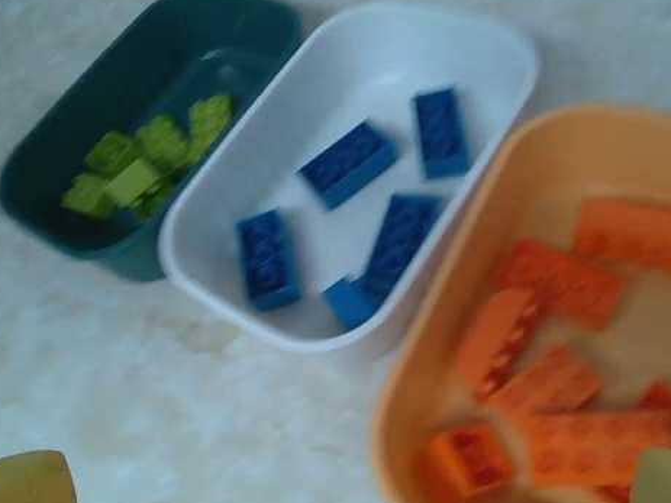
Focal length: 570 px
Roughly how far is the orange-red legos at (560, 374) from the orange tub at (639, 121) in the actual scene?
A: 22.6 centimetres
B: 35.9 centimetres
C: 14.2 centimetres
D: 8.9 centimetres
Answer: C: 14.2 centimetres
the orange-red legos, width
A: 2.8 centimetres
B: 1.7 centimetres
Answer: A: 2.8 centimetres
